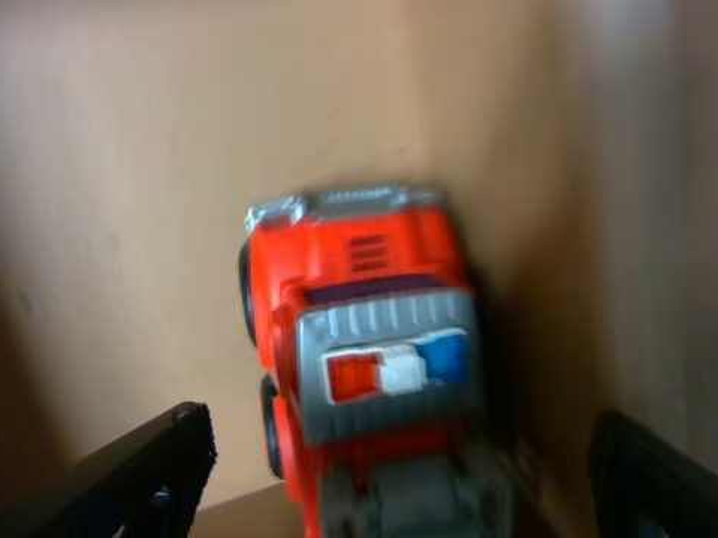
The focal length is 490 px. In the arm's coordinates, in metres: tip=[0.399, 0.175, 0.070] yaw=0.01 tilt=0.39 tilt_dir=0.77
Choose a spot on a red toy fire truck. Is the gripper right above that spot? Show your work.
Red toy fire truck: at (358, 292)
Going straight down, the gripper lands at: (375, 411)
Error right in the image ≈ -0.001 m
Error up in the image ≈ 0.025 m
Image right, in the arm's axes = (cos(yaw), sin(yaw)) = (cos(0.01), sin(0.01)) = (1.000, 0.010)
Image up, in the arm's axes = (-sin(yaw), cos(yaw)) = (-0.010, 1.000)
Move = error right * image right + error up * image up = -0.001 * (1.000, 0.010) + 0.025 * (-0.010, 1.000) = (-0.001, 0.025) m
Target = tip + move = (0.399, 0.175) + (-0.001, 0.025) = (0.398, 0.200) m
Distance to move = sqrt((-0.001)^2 + 0.025^2) = 0.025 m
Lined up (within 0.02 m)? 0.025 >= 0.02, so no
